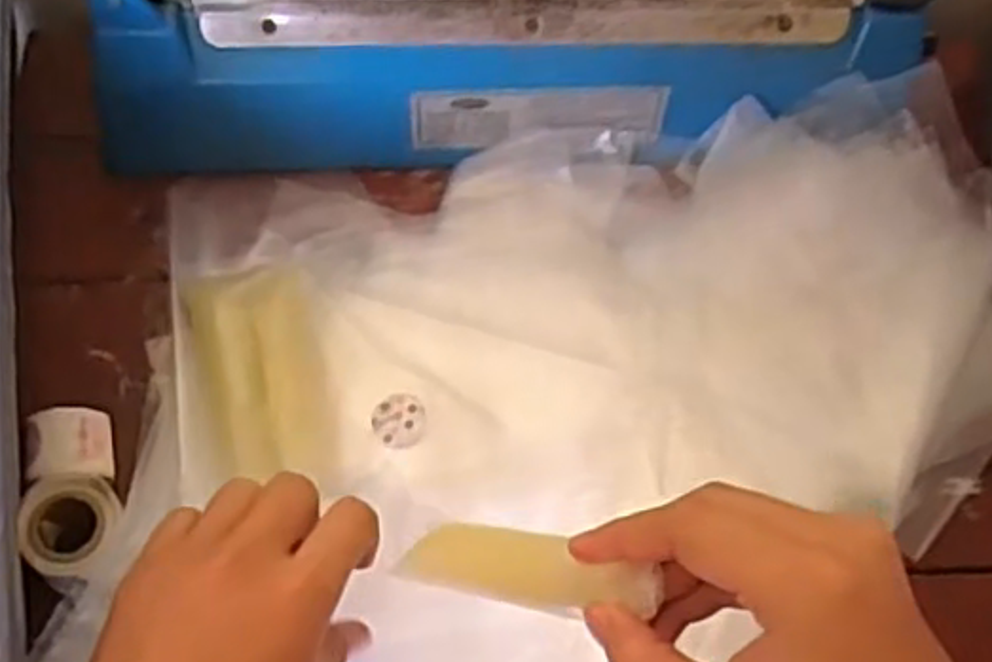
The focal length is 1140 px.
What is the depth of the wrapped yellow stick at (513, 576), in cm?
38.0
